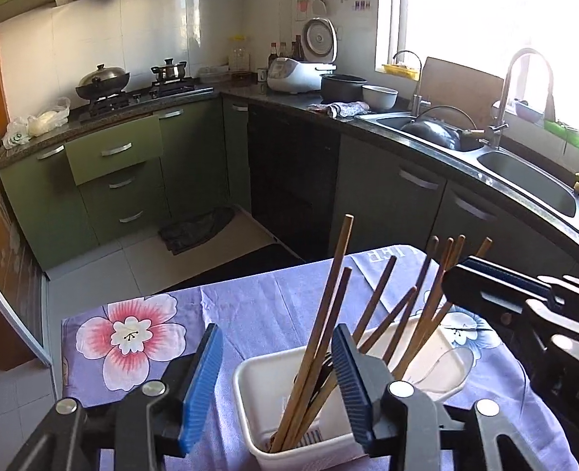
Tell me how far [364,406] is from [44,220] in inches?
67.32

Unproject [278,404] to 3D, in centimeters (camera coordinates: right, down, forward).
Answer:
(-0.7, 12.2, 19.3)

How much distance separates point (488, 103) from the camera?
0.908m

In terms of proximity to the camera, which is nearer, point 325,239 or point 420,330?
point 420,330

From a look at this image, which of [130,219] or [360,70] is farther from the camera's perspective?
[130,219]

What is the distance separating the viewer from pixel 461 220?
69.8 cm

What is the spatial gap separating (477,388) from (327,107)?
3.092ft

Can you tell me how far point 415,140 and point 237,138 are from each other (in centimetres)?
100.9

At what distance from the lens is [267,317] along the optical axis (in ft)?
1.264

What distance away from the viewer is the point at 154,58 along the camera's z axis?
5.268 ft

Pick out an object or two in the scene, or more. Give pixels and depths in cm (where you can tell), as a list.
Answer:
- white plastic utensil basket [259,447]
- purple flowered cloth [143,329]: 35.7 cm
- dark rag [195,231]: 174.5 cm
- double sink [528,173]: 79.6 cm

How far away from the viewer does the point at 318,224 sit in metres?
1.249

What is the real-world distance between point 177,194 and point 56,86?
3.664 ft

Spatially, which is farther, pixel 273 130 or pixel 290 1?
pixel 290 1

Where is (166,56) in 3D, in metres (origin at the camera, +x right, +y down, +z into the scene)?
(-0.809, -1.230, 1.651)

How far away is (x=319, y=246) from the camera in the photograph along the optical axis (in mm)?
1298

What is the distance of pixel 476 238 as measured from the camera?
67.3 cm

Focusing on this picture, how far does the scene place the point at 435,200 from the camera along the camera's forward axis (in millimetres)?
749
